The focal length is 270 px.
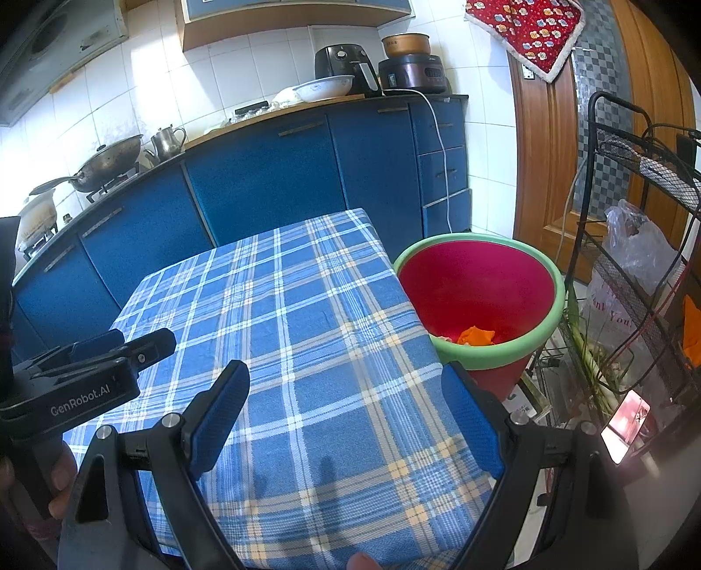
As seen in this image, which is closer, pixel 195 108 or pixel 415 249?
pixel 415 249

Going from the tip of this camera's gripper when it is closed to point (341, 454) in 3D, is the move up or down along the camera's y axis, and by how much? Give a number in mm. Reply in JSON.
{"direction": "down", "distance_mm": 86}

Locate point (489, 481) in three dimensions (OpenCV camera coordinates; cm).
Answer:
(9.6, 13.0, 12.9)

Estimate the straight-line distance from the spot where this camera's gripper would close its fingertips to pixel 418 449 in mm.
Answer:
99

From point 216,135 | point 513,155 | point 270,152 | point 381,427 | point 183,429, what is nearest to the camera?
point 183,429

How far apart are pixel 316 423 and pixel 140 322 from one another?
40.2 centimetres

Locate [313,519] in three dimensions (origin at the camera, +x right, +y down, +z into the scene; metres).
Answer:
(-0.023, 0.159, 0.135)

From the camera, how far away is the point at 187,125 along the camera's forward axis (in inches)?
34.12

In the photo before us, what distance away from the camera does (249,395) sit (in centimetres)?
23.2

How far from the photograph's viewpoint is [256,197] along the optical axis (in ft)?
2.432

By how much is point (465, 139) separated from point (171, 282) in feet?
4.488

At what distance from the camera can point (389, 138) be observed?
892mm

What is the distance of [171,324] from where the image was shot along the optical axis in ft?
1.180

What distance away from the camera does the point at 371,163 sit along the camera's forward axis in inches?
35.66

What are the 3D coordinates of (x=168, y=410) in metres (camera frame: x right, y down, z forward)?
(-0.200, 0.134, 0.229)

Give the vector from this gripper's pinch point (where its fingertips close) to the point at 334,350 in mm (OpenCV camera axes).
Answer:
(-14, 23, 130)

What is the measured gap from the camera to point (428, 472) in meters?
0.149

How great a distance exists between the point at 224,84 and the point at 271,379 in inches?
50.40

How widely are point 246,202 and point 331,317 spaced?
0.591 m

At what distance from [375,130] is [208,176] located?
0.592 m

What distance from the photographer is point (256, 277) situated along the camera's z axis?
40.7 cm

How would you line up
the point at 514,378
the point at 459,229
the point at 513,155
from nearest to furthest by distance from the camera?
1. the point at 514,378
2. the point at 513,155
3. the point at 459,229

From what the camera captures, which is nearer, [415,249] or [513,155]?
[415,249]

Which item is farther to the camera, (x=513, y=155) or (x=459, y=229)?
(x=459, y=229)

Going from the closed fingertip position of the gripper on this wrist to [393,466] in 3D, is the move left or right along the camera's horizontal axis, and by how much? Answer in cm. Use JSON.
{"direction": "right", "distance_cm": 3.1}

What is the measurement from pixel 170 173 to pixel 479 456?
0.812 metres

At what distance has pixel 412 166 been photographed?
1.013 metres
